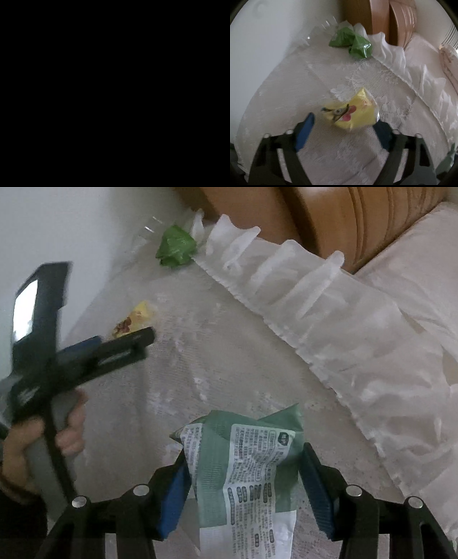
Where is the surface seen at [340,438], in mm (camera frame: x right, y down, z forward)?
(75, 44, 131)

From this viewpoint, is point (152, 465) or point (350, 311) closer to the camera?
point (350, 311)

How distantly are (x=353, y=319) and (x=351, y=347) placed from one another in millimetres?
26

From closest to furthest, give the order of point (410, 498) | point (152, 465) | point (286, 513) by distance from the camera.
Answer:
point (410, 498) → point (286, 513) → point (152, 465)

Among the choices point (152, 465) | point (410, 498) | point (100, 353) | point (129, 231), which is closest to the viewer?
point (410, 498)

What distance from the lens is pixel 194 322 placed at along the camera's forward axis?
22.5 cm

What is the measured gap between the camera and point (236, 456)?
0.301 feet

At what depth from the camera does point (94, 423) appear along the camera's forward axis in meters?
0.24

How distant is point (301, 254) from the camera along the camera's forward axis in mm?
199

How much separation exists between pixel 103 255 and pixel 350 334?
16.56 inches

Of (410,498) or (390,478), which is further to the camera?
(390,478)

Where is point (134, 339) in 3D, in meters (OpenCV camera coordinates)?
(-0.076, -0.028, 0.167)

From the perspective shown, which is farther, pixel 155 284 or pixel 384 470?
pixel 155 284

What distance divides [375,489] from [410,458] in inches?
1.28

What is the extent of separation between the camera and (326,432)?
137mm

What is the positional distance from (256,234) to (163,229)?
8.61 inches

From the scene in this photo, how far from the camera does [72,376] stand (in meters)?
0.13

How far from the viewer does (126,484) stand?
18.9cm

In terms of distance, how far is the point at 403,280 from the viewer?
0.44 meters

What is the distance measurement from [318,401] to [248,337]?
82mm

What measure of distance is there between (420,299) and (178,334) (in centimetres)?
61.3

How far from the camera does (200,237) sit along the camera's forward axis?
0.28 m

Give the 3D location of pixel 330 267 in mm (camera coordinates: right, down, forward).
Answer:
(86, -94, 162)
